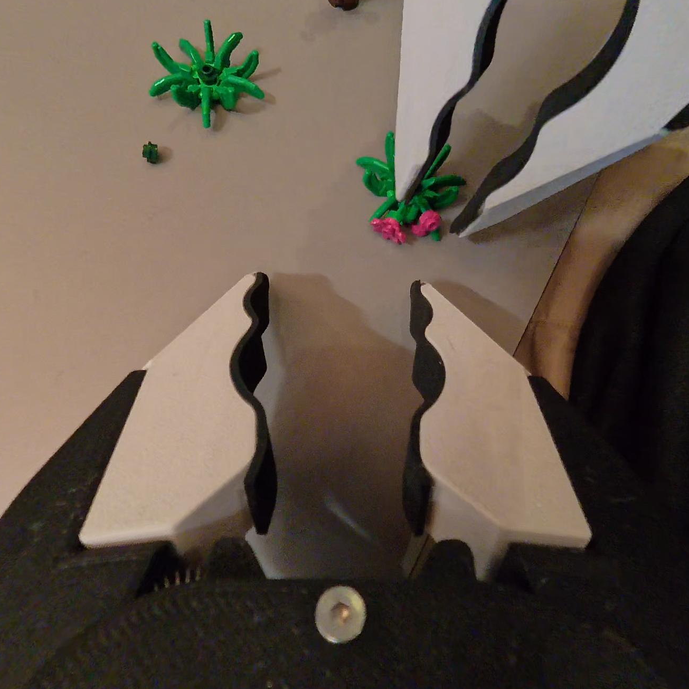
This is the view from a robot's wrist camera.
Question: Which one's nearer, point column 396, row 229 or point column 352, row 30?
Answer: point column 396, row 229

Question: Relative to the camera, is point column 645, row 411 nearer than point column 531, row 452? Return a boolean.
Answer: false

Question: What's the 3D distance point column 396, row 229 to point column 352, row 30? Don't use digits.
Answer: eleven centimetres

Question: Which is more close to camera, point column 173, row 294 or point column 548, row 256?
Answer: point column 173, row 294

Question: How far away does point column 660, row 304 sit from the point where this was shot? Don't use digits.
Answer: seventeen centimetres

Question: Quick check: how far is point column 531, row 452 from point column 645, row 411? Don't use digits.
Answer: eleven centimetres

